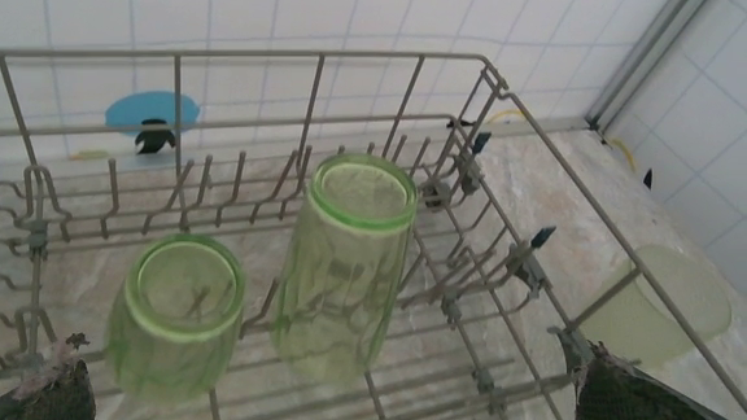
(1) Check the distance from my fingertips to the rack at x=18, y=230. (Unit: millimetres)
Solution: 417
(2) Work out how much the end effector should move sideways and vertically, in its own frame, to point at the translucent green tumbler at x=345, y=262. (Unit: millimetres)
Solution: right: 6, down: 78
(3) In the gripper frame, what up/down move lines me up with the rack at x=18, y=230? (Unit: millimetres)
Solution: down: 136
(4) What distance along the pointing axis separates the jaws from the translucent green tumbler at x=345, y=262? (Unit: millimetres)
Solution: 160
